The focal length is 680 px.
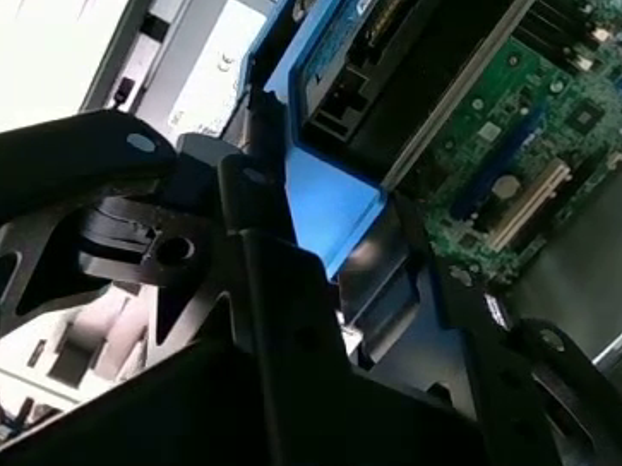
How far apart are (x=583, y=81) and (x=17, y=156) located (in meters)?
0.47

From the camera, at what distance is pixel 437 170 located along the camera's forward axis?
1.704 ft

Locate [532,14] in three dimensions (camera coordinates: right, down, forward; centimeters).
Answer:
(14.8, -14.6, 45.3)

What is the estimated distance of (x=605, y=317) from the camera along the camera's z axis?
0.46 metres

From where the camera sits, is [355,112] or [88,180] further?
[355,112]

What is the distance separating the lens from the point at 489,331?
0.380 ft

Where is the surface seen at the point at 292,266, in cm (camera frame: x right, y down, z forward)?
(-0.3, 0.4, 9.3)

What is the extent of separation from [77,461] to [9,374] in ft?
2.17

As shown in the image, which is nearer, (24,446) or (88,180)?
(24,446)

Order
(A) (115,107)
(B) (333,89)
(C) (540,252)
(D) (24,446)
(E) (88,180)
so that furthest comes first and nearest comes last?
(C) (540,252), (A) (115,107), (B) (333,89), (E) (88,180), (D) (24,446)

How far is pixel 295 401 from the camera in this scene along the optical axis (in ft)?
0.24

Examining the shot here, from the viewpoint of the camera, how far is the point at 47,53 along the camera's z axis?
48.6 centimetres

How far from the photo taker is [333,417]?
7.5 centimetres

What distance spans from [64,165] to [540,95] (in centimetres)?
45.3

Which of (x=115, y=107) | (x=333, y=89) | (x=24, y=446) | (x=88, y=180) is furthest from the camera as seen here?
(x=115, y=107)

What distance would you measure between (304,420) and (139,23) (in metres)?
0.28

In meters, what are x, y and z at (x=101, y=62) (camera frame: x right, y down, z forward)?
(-0.099, -0.081, 0.316)

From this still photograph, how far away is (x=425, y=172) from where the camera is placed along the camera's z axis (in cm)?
51.9

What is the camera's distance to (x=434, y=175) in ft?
1.71

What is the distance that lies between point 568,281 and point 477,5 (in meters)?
0.42

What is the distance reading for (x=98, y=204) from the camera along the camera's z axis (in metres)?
0.10

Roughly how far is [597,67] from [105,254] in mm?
457

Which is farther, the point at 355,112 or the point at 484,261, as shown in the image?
the point at 484,261
